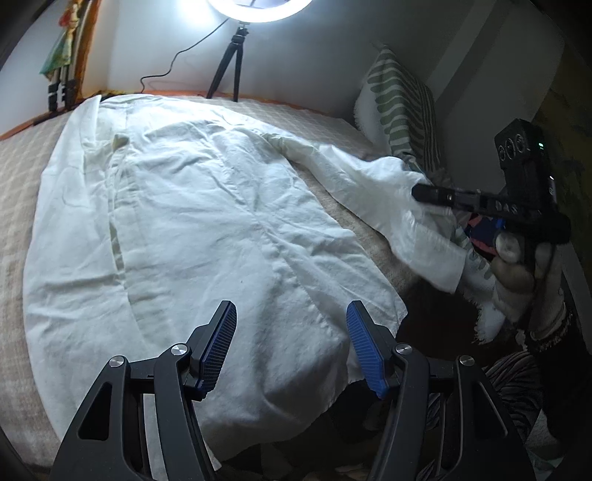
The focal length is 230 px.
Find the depth of the point at (288, 63). Answer in a sentence.
=> The point at (288, 63) is at a depth of 49.3 cm.
the depth at the point at (242, 316)? Answer in a sentence.
=> The scene depth at the point at (242, 316) is 15.0 cm.
How far apart, point to point, are the white shirt at (192, 207) and the striped pillow at (403, 107)? Answer in a sentence.
=> The estimated distance from the striped pillow at (403, 107) to the white shirt at (192, 207) is 76.2 cm.
How much distance separates the camera from the white shirt at (192, 207)? Answer in a sentence.
=> The camera is separated from the white shirt at (192, 207) by 19.5 cm.
I want to know how far the striped pillow at (403, 107) is from the camera. Answer in a sentence.
=> From where the picture was taken, the striped pillow at (403, 107) is about 60.2 cm away.
